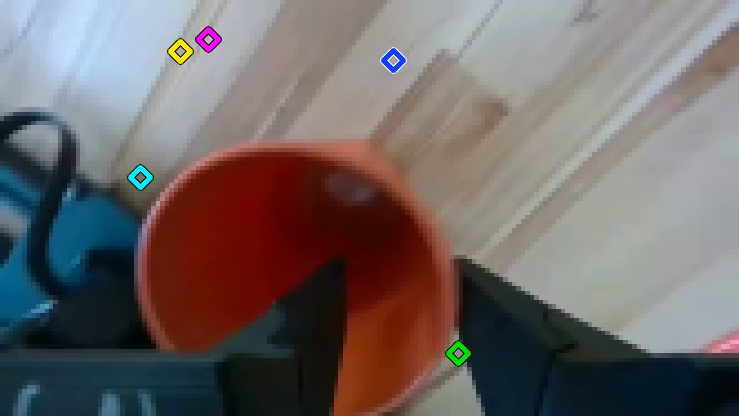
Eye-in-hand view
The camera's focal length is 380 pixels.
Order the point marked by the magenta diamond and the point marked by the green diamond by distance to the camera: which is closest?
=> the point marked by the magenta diamond
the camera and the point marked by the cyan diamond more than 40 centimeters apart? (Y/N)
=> N
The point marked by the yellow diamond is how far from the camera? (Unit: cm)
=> roughly 17.9 centimeters
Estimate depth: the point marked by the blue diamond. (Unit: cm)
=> roughly 17.7 centimeters
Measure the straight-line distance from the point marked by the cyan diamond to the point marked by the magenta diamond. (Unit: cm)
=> roughly 8.3 centimeters
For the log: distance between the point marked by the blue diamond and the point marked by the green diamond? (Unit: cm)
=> roughly 17.4 centimeters
